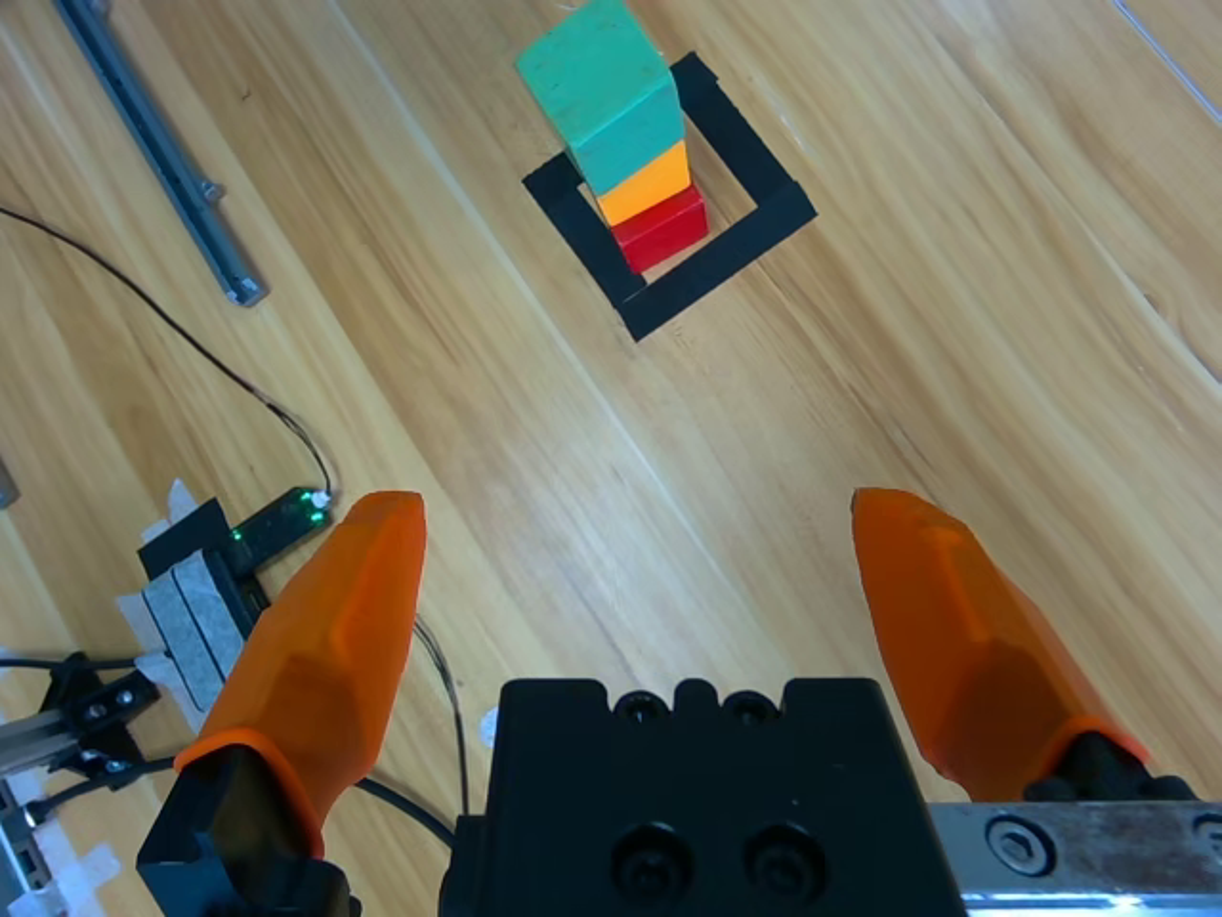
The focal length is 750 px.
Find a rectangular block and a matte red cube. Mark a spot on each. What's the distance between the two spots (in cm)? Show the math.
Rectangular block: at (596, 75), depth ~ 24.0 cm
Matte red cube: at (673, 224), depth ~ 32.2 cm
Offset across the image ~ 3.8 cm
Depth offset = 32.2 - 24.0 = 8.2 cm
Straight-line distance = sqrt(offset across the image**2 + depth offset**2) = sqrt(3.8**2 + 8.2**2) = 9.0 cm
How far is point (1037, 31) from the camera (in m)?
0.330
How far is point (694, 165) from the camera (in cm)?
35.6
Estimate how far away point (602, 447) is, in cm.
35.8
